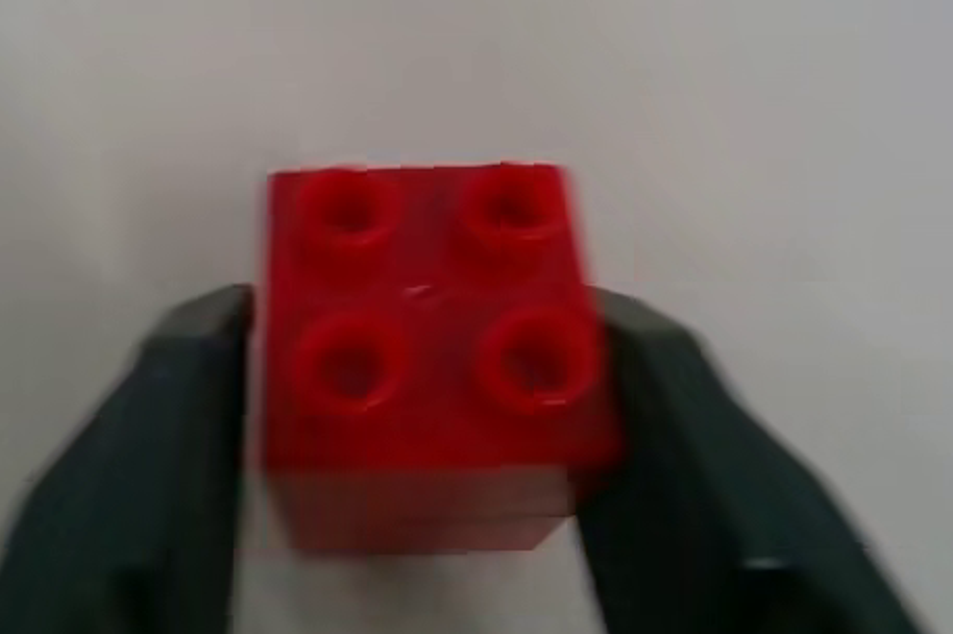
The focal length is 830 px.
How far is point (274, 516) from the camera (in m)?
0.10
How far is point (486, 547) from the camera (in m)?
0.10
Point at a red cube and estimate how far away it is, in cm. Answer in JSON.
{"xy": [430, 343], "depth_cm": 7.8}
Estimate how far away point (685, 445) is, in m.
0.07
